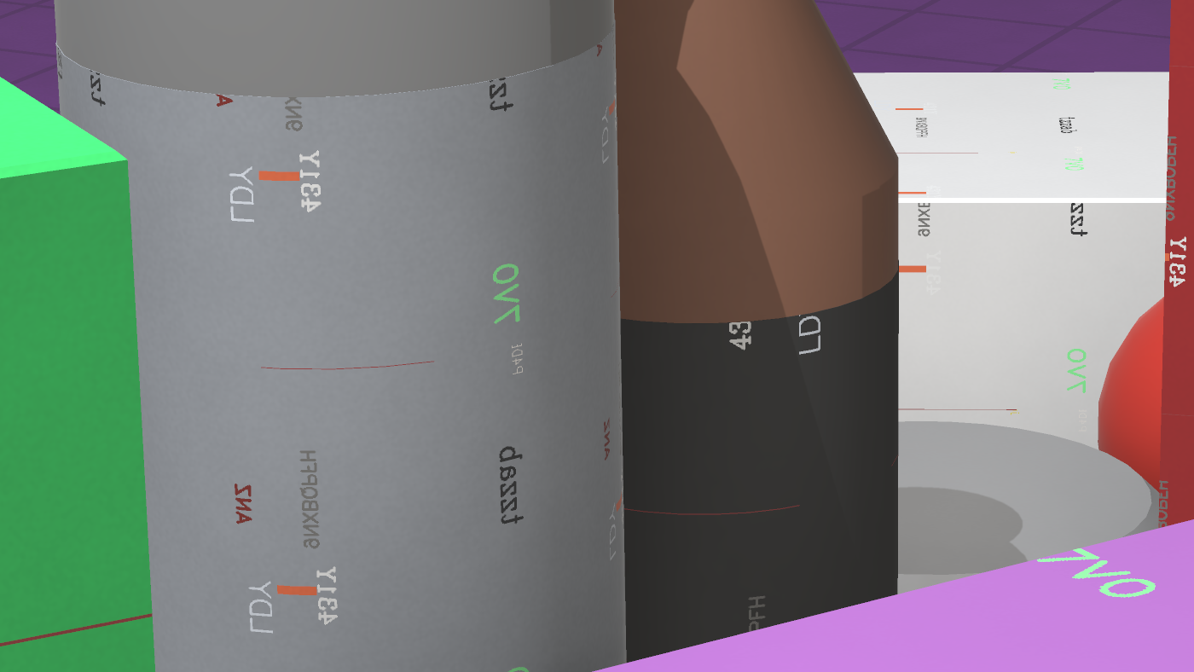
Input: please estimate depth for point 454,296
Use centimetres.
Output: 55.8 centimetres.
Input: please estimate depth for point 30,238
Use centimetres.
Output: 40.3 centimetres.
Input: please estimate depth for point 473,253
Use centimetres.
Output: 55.8 centimetres.
